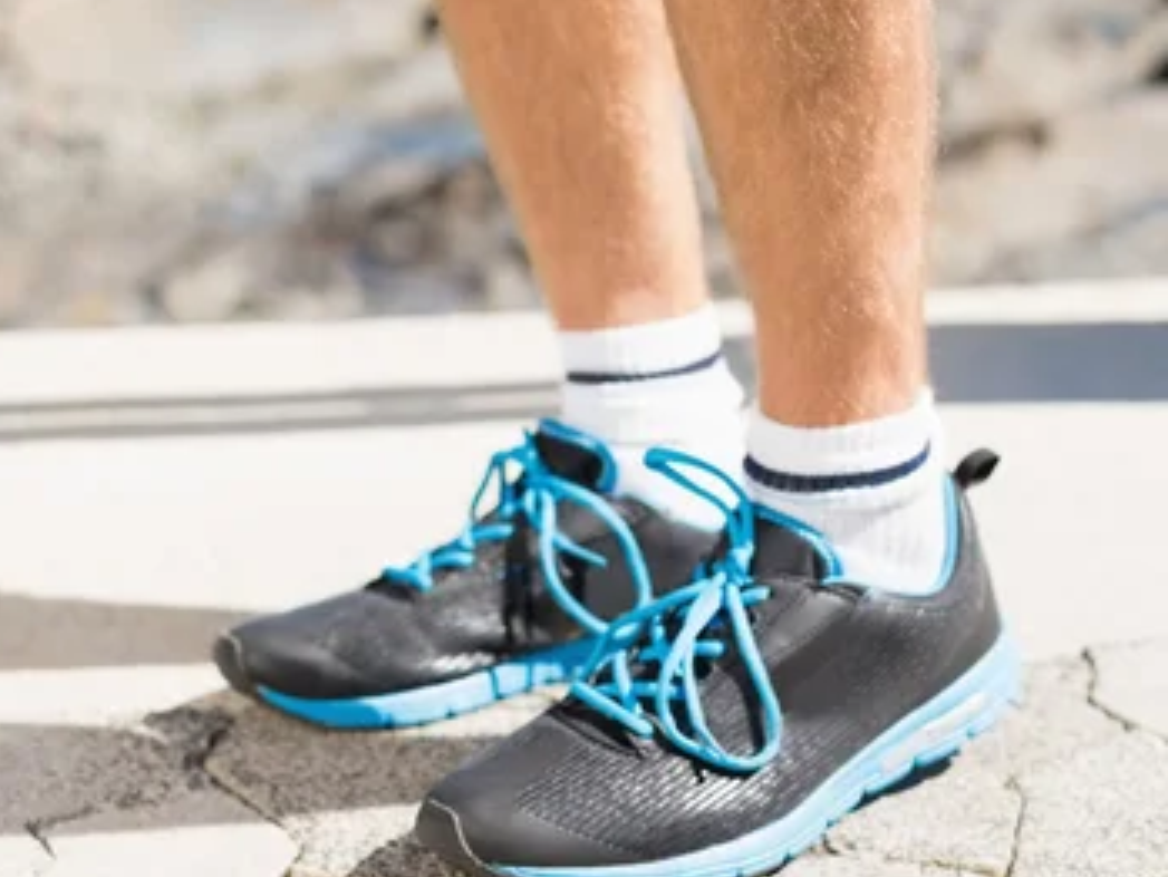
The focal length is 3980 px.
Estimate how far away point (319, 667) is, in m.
1.660
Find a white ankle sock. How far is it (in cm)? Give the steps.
Position in the image: (657, 400)
Endpoints: (607, 326), (711, 523)
Span in the image = sqrt((711 - 607)^2 + (523 - 326)^2) = 223 px
Actual span: about 9.6 cm
Depth = focal length * actual span / span in the image = 3980 * 9.6 / 223 = 171.3 cm
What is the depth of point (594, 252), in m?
1.721
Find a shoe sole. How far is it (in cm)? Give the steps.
Position in the image: (784, 835)
Endpoints: (470, 868), (1012, 701)
Span in the image = sqrt((1012 - 470)^2 + (868 - 701)^2) = 567 px
Actual span: about 22.3 cm
Depth = focal length * actual span / span in the image = 3980 * 22.3 / 567 = 156.5 cm
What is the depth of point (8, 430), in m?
2.064
